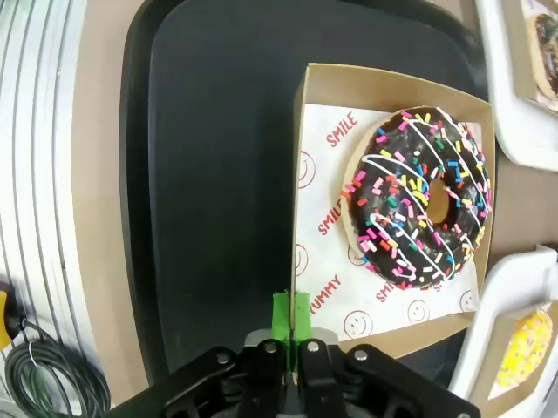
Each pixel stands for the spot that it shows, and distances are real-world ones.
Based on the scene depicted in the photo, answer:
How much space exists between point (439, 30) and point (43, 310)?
1.533 feet

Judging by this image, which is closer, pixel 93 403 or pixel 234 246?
pixel 234 246

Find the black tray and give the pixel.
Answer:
[219, 174]

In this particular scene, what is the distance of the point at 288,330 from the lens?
0.384 feet

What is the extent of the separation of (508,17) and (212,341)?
346 millimetres

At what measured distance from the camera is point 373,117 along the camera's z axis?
0.164 m

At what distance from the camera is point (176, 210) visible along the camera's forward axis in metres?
0.181

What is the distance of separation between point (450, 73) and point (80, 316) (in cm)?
42.3

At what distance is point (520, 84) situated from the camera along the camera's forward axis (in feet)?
0.598

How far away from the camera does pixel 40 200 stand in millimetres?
286

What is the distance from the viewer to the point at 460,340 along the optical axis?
0.720ft

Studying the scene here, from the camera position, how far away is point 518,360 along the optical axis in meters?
0.214

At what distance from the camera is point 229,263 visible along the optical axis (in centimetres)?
18.8

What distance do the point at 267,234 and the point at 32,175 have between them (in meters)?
0.286

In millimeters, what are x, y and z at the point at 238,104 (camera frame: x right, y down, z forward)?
(-21, -67, 175)

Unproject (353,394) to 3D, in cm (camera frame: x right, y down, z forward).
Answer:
(2.6, 5.7, 9.1)

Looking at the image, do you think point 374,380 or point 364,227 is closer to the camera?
point 374,380

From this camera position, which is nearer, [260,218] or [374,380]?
[374,380]
